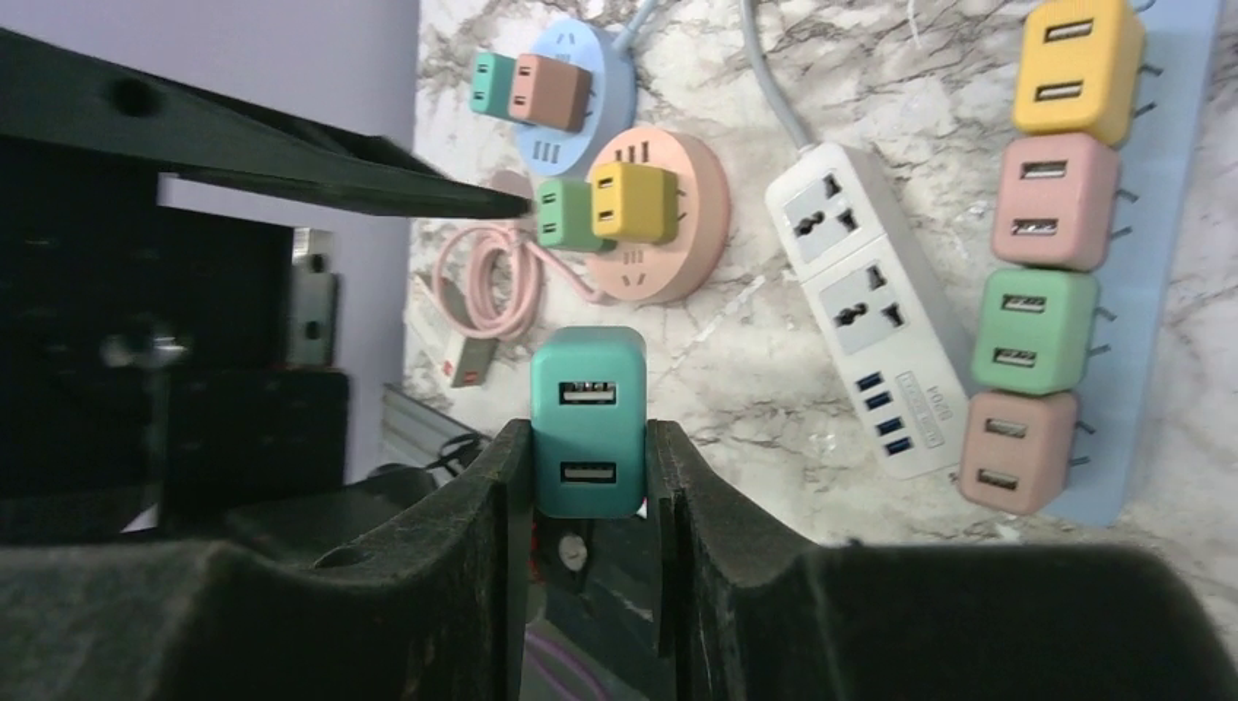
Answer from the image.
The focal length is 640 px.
* **distance from camera to the green plug at (1038, 305) (metres):** 0.204
* **the yellow plug at (634, 189) width (real) (metres):** 0.050
* **true width of the green plug at (1038, 305) (metres):** 0.037
* **the white power strip at (895, 335) or the yellow plug at (634, 189) farther away:** yellow plug
* **direct distance the yellow plug at (634, 189)–the white power strip at (895, 335) (metres):** 0.156
